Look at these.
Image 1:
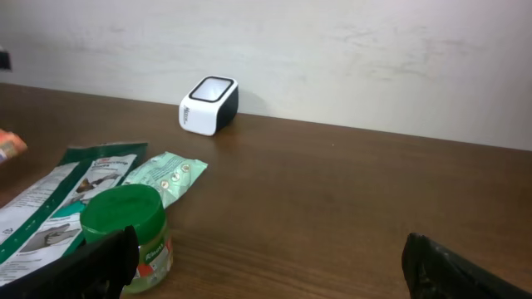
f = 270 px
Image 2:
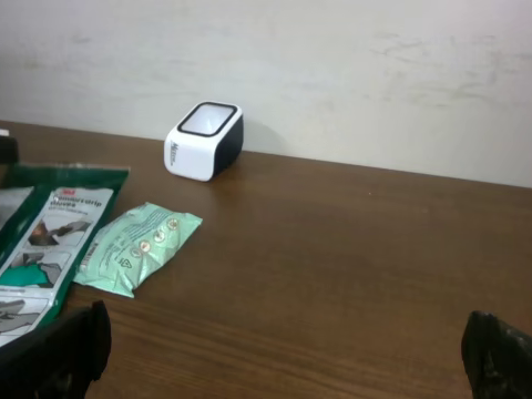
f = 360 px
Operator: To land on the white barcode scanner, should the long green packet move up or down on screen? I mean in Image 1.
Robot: up
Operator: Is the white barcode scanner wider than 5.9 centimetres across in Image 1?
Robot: yep
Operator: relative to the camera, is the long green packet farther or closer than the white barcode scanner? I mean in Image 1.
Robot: closer
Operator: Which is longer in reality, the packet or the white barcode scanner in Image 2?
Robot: the white barcode scanner
